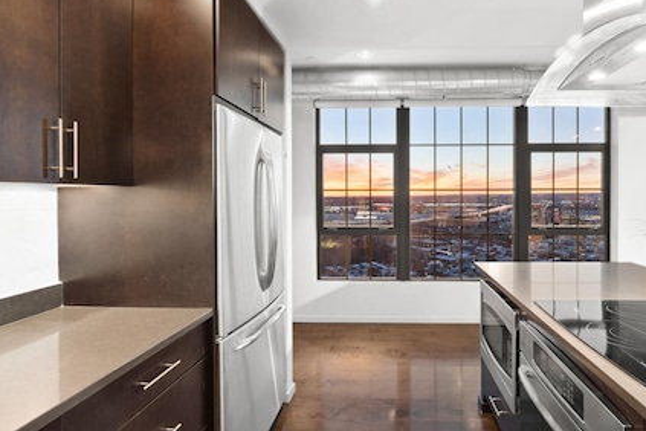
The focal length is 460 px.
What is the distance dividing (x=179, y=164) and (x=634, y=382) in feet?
5.93

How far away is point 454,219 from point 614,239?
5.54 feet

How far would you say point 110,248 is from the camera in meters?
2.12

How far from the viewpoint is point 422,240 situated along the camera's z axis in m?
4.99

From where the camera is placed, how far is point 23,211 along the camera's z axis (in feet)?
6.46

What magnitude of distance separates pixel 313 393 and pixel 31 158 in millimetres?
2392

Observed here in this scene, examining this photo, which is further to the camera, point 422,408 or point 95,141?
point 422,408

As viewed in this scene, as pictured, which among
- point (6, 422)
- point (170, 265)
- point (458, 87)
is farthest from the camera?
point (458, 87)

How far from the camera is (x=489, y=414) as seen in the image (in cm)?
283

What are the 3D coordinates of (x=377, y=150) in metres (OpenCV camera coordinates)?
(0.62, -0.71, 4.97)

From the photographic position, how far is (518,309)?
205cm

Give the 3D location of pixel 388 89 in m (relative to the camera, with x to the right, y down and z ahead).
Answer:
(0.61, -1.16, 4.13)

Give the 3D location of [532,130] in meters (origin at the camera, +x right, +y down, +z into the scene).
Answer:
(2.29, -0.92, 4.73)

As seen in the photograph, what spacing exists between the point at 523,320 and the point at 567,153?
3.46 metres

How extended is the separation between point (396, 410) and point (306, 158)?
289 centimetres

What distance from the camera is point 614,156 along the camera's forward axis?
4473 millimetres

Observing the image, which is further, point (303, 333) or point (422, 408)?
point (303, 333)

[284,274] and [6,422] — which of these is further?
[284,274]

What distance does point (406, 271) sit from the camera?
4.97 metres

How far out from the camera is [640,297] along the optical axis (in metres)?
1.97

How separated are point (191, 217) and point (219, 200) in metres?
0.13

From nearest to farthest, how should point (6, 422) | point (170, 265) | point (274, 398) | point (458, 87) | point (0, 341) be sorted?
point (6, 422) < point (0, 341) < point (170, 265) < point (274, 398) < point (458, 87)

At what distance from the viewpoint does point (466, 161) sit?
4877 millimetres
